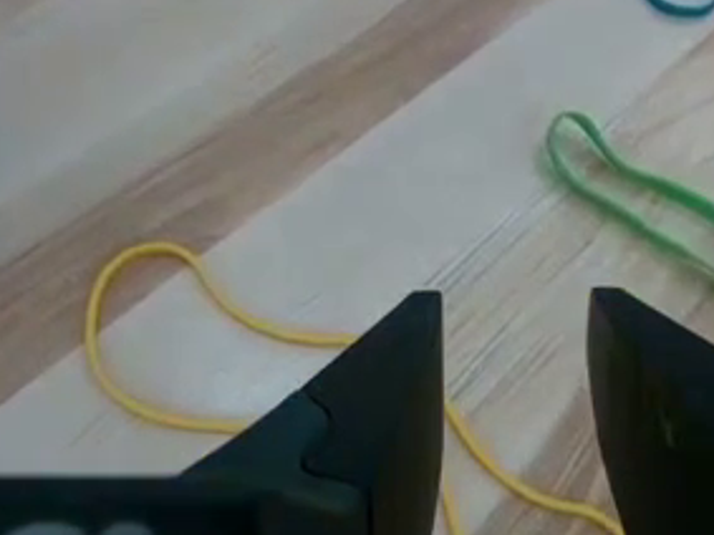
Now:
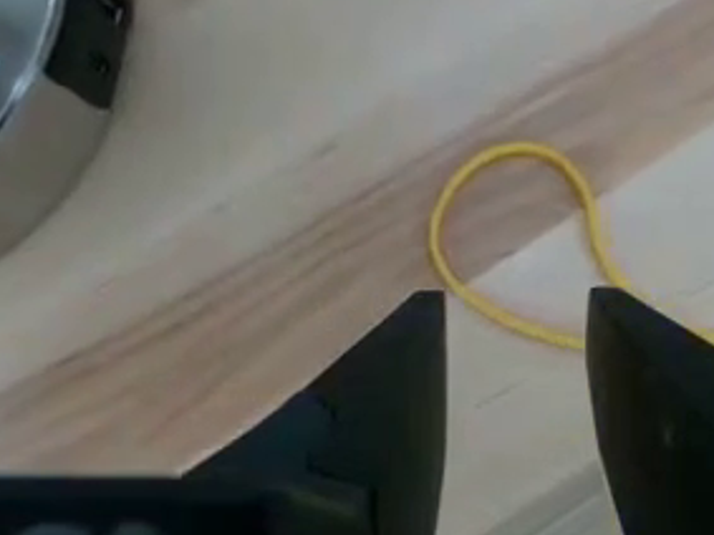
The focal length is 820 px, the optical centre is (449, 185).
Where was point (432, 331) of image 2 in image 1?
on the gripper
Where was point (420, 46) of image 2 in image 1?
[61, 140]
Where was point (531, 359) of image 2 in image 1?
[167, 378]
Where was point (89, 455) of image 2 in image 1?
out of view
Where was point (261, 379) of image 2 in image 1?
out of view
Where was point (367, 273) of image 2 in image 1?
[14, 328]
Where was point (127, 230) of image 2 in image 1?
out of view
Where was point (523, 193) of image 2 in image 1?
[154, 244]
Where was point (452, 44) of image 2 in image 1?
[89, 136]
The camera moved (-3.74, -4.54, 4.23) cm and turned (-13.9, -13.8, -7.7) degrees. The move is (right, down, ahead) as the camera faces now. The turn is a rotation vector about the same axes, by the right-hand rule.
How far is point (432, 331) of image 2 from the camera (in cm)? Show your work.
In image 1: it moves with the camera, so can't triangulate
Depth ≈ 9.3 cm
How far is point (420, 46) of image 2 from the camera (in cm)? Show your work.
In image 1: (61, 140)
Lens distortion: small
Without the rotation = (61, 140) rotated by (13.9, 13.8, 7.7) degrees = (292, -93)
Parallax in y = -93 − 46 = -139 px
Pixels from centre = -93 − 185 = -278 px
Depth = (focal length × move down − pixels from centre × move ahead) / parallax = (820 × (-4.54) − (-278) × 4.23) / (-139) = (-3722.8 − (-1175.94)) / (-139) = -2546.86 / (-139) = 18.3 cm
